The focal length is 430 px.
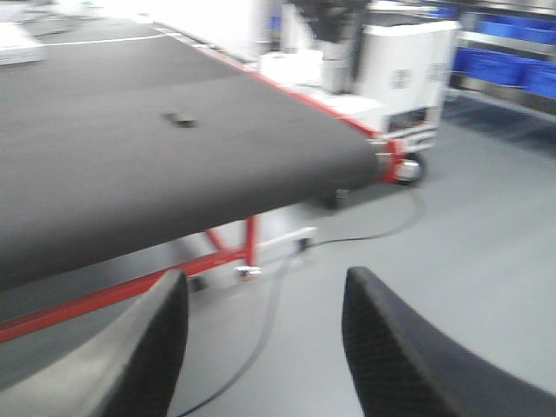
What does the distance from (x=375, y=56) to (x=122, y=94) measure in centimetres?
123.6

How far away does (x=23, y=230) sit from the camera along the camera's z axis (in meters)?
0.58

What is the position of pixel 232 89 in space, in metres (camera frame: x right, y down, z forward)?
(-0.099, -0.275, 1.178)

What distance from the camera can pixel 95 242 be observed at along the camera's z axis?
1.898 feet

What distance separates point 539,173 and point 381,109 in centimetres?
126.2

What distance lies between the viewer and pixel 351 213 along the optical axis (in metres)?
2.18

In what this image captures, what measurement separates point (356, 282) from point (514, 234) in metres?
2.21

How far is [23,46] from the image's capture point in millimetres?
1368

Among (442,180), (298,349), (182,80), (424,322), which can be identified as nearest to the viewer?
(424,322)

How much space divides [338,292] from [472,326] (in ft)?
1.54

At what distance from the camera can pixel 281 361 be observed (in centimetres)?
136.1

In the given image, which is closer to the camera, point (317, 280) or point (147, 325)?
point (147, 325)

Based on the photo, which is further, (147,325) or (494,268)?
(494,268)

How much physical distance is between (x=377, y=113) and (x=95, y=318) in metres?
1.47

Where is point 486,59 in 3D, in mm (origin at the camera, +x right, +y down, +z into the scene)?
(1513, -909, 3010)

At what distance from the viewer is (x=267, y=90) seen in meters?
1.18

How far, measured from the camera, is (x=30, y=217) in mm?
610

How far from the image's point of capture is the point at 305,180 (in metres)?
0.80

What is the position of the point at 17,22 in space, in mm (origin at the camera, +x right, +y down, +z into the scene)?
(-1198, -803, 2062)

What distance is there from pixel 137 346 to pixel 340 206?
2183mm

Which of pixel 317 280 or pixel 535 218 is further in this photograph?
pixel 535 218

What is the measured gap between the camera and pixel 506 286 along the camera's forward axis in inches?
66.46

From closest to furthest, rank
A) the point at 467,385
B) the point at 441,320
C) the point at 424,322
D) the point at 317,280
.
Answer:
the point at 467,385
the point at 424,322
the point at 441,320
the point at 317,280
